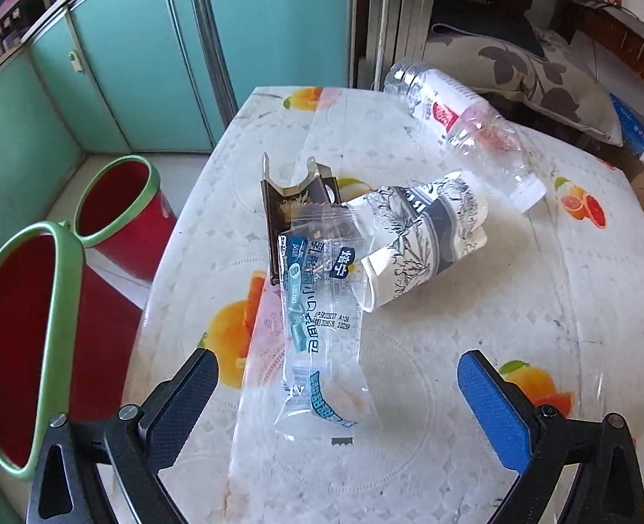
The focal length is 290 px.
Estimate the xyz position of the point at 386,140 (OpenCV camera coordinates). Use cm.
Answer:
(5.6, -10.6, 22.9)

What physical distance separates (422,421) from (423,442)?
0.50 inches

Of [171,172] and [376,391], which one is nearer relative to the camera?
[376,391]

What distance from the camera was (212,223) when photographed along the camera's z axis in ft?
0.640

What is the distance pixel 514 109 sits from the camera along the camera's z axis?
1.472ft

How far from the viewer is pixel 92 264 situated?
2.312 feet

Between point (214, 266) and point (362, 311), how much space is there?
0.099 meters

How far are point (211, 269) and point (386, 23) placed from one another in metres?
0.314

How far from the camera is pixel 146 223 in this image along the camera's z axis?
51.8cm

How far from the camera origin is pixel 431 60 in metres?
0.405

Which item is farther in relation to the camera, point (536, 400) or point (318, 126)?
point (318, 126)

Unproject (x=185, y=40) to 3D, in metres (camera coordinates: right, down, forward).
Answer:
(-0.340, -0.535, 0.481)

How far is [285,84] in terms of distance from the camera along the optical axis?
1.875 ft

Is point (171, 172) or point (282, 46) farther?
point (171, 172)

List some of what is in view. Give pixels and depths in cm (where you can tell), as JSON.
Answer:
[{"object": "clear plastic wrapper", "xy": [318, 327]}, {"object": "brown foil wrapper", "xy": [294, 191], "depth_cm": 18.9}, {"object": "table", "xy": [504, 313], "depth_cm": 15.6}, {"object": "crushed patterned paper cup", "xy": [425, 238], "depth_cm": 12.7}, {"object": "clear plastic bottle", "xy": [467, 126]}]

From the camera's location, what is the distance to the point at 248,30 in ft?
1.481

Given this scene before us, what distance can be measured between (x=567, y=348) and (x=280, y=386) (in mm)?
195

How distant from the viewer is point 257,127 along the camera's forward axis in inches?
9.65
